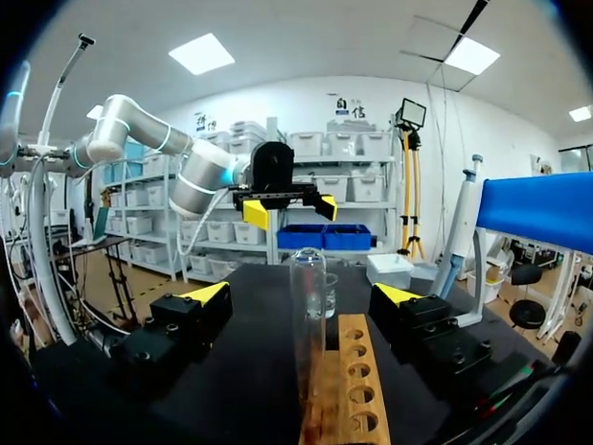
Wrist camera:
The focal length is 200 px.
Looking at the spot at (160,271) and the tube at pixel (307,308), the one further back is the spot at (160,271).
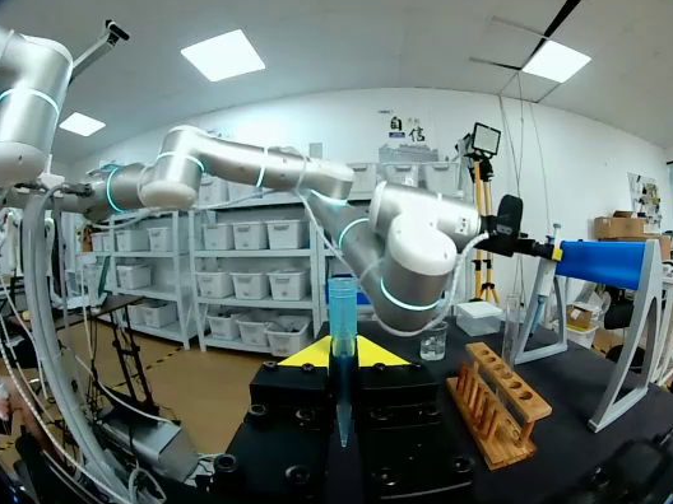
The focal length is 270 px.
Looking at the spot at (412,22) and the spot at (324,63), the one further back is the spot at (324,63).
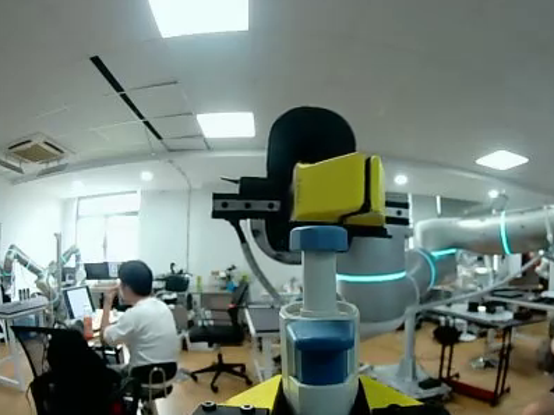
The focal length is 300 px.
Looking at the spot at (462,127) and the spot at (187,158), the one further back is the spot at (187,158).
